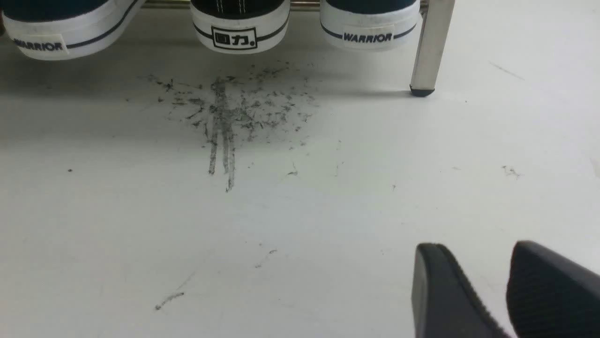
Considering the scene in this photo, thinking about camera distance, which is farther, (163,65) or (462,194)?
(163,65)

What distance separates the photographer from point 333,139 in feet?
1.147

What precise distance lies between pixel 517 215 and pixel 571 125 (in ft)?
0.436

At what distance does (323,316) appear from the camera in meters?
0.240

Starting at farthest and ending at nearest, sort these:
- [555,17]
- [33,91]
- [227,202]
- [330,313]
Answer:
1. [555,17]
2. [33,91]
3. [227,202]
4. [330,313]

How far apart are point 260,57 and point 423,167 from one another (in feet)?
0.700

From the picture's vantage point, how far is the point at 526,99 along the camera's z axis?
398mm

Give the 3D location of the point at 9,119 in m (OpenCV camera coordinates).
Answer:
(-0.254, -0.049, 0.361)

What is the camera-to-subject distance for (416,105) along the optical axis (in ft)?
1.267

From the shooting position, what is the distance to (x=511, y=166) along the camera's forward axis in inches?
13.06

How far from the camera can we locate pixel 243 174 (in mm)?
318

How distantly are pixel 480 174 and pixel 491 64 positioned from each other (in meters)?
0.173

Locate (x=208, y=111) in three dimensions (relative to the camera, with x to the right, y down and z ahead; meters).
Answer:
(-0.088, -0.058, 0.374)

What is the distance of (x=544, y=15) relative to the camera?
1.736ft

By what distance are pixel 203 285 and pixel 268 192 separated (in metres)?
0.083

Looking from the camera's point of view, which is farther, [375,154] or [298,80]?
[298,80]

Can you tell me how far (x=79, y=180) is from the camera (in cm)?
31.1

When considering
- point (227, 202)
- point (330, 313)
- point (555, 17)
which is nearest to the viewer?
point (330, 313)

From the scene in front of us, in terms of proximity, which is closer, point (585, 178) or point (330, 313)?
point (330, 313)

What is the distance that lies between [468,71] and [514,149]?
0.119 metres

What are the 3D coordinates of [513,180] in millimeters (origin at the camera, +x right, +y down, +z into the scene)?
(154, 3, 321)

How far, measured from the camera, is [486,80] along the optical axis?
419 mm

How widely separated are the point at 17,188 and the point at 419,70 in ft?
1.089
